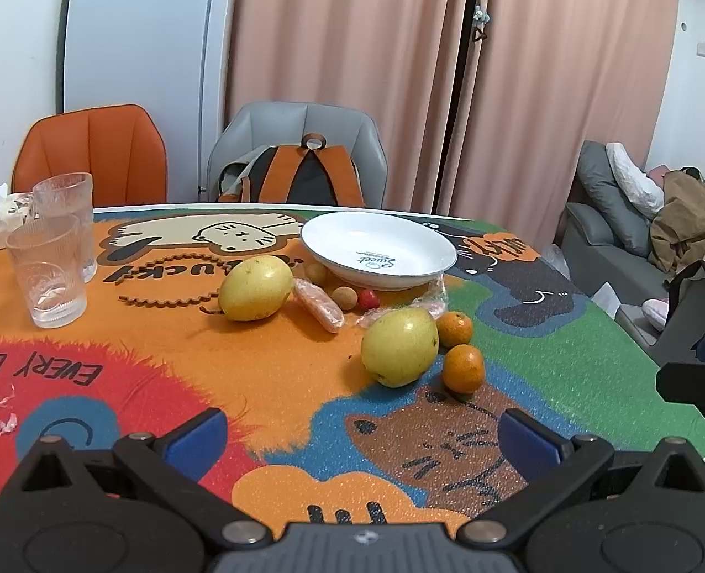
closer to viewer the spot at pixel (704, 317) vs the spot at pixel (690, 231): The spot at pixel (704, 317)
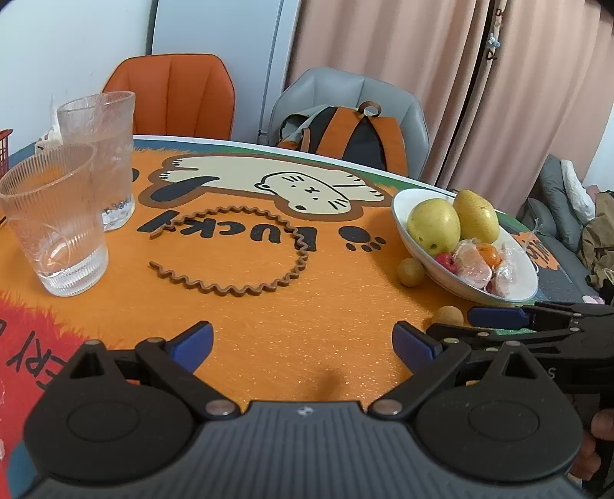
closer to viewer the spot at pixel (198, 63) vs the spot at pixel (429, 113): The spot at pixel (198, 63)
